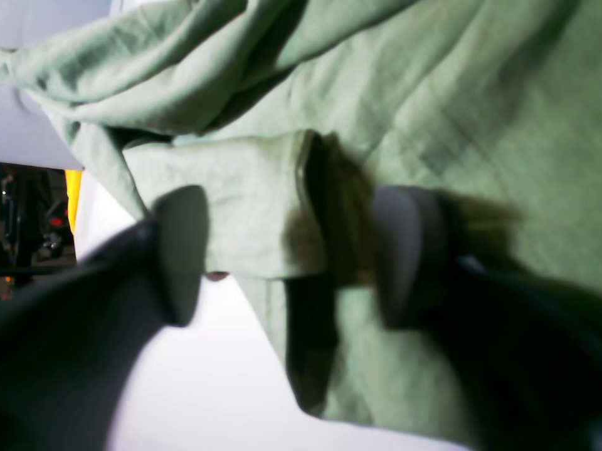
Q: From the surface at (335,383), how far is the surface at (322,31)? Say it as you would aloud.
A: One hundred forty-one millimetres
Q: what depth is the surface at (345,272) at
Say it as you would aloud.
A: One hundred thirty-four millimetres
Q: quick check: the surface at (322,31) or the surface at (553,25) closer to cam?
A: The surface at (553,25)
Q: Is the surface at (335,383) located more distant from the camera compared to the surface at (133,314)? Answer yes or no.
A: Yes
